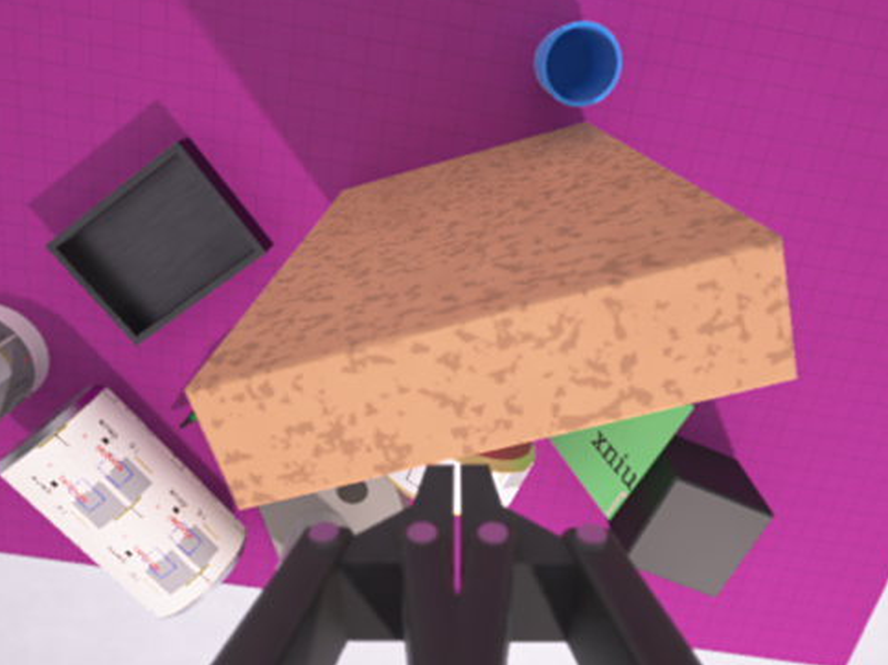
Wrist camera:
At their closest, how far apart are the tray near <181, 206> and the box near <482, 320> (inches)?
1.7 in

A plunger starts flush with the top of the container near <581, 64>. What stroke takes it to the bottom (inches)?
2.0 in

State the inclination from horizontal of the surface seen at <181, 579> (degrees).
21°

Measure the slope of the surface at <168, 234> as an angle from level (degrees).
0°

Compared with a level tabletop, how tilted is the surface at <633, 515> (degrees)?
90°

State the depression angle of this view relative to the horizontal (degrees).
69°

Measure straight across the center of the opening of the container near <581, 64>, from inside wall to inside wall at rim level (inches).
1.1 in

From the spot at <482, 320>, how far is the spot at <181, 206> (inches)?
10.9 in

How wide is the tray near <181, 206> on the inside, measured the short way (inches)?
2.3 in

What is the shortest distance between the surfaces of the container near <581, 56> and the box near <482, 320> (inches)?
0.5 in

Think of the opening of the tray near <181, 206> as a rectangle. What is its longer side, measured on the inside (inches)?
3.2 in

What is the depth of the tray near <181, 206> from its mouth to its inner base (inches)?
0.6 in

